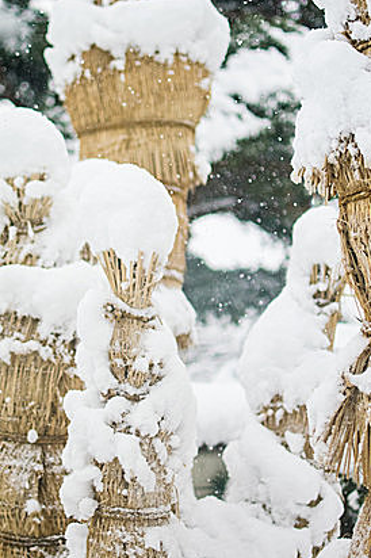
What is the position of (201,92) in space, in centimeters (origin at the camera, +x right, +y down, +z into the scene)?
(4, -47, 180)

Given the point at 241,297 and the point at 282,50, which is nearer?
the point at 282,50

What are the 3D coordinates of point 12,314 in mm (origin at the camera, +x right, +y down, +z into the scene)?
(-334, 69, 1395)

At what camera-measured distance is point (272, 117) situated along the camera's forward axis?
318 centimetres

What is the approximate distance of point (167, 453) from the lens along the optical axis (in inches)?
42.8

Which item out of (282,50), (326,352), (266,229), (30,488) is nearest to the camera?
(30,488)

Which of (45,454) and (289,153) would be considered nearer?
(45,454)

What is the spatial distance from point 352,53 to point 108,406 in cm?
59

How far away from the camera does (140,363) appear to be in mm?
1061

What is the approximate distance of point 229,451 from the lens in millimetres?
1790

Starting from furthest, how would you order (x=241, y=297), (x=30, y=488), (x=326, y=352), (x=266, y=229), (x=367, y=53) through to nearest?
(x=241, y=297), (x=266, y=229), (x=326, y=352), (x=30, y=488), (x=367, y=53)

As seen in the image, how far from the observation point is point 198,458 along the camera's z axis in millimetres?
2558

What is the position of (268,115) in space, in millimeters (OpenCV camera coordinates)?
(368, -721, 3195)

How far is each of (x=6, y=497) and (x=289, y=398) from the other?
66cm

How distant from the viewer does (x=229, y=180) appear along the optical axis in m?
3.33

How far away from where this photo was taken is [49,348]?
140 cm

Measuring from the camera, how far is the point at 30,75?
3.07 meters

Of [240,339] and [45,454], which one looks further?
[240,339]

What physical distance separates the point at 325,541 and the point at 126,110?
1.09m

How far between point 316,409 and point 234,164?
231 cm

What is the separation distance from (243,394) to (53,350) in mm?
1601

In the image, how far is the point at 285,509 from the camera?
1.64 m

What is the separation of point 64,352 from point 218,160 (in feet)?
6.38
